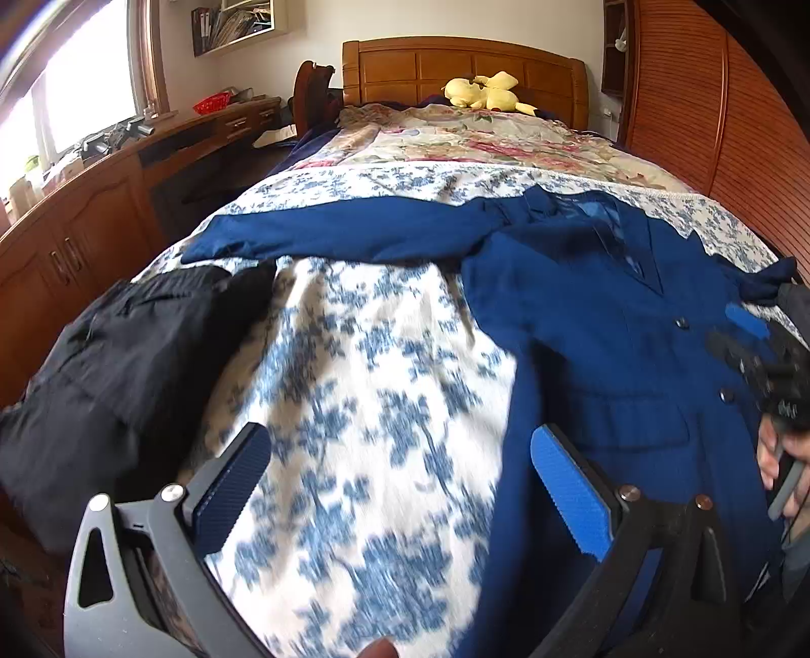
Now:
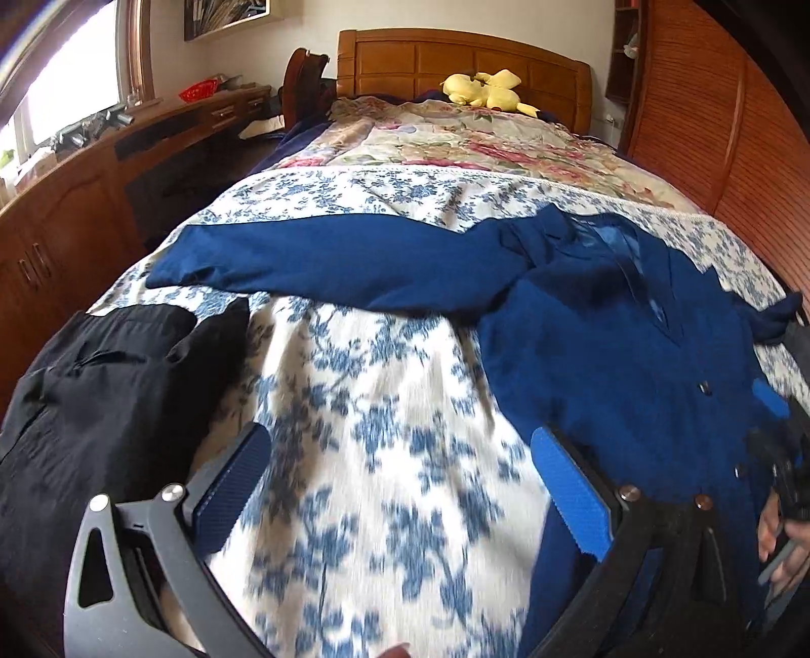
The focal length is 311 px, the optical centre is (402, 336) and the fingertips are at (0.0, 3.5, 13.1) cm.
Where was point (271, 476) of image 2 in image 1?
[288, 369]
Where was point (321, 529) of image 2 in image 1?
[326, 409]
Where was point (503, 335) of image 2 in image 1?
[481, 274]
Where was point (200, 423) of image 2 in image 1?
[232, 344]
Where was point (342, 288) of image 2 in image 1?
[350, 248]
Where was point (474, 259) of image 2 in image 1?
[459, 222]
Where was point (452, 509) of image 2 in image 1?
[435, 392]
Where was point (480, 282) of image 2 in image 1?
[462, 236]
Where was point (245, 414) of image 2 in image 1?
[270, 336]
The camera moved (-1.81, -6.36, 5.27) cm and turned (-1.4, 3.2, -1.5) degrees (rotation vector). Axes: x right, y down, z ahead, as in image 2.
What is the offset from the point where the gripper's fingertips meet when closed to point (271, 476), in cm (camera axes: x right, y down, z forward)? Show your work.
In image 1: (288, 369)
Lens distortion: too large to triangulate
Estimated depth ~ 16.1 cm
Right of the camera ~ -7.9 cm
Down from the camera ~ 8.4 cm
Offset = (right, down, depth) - fingertips = (-7.9, 8.4, 16.1) - (0.0, 3.5, 13.1) = (-7.9, 4.9, 3.0) cm
If I closed now, would that point be between the fingertips? no
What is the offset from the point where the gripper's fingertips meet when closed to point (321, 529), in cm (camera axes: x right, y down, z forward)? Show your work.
In image 1: (326, 409)
Lens distortion: too large to triangulate
Estimated depth ~ 14.2 cm
Right of the camera ~ -4.4 cm
Down from the camera ~ 10.6 cm
Offset = (right, down, depth) - fingertips = (-4.4, 10.6, 14.2) - (0.0, 3.5, 13.1) = (-4.4, 7.1, 1.1) cm
If I closed now, would that point be between the fingertips? no
